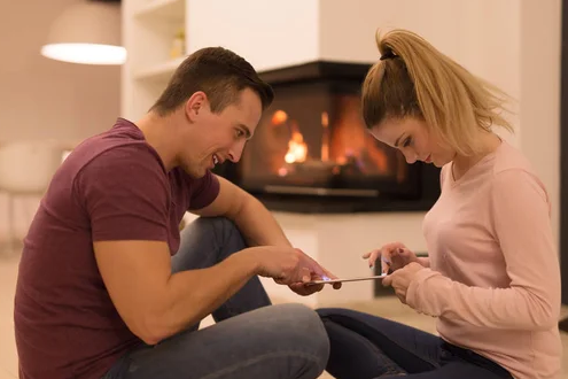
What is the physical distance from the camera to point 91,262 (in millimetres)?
1237

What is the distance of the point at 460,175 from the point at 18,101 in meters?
5.70

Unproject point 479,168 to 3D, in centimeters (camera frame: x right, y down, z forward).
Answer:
(34, -4, 134)

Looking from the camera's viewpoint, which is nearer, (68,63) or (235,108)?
(235,108)

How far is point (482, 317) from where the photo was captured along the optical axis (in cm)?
125

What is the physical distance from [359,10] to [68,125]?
424cm

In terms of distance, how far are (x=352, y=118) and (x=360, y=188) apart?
287 millimetres

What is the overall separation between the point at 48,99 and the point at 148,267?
5783 millimetres

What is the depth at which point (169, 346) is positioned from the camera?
1.27 meters

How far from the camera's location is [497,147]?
134 centimetres

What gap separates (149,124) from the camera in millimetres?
1389

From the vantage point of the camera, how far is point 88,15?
18.2ft

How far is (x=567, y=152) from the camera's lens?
10.1 ft

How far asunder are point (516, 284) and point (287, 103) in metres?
2.22

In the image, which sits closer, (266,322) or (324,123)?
(266,322)

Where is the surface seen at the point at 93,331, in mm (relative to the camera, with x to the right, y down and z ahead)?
(-311, 231, 1269)

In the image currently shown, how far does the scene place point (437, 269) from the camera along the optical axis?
4.75ft

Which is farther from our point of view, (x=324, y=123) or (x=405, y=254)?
(x=324, y=123)

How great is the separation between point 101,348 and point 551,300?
0.73 metres

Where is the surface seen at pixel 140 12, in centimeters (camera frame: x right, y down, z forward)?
(-87, -107, 469)

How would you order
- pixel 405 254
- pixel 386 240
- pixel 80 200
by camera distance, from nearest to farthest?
1. pixel 80 200
2. pixel 405 254
3. pixel 386 240

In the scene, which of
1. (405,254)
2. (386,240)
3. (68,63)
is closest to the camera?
(405,254)

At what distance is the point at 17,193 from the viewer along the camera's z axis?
5220 mm
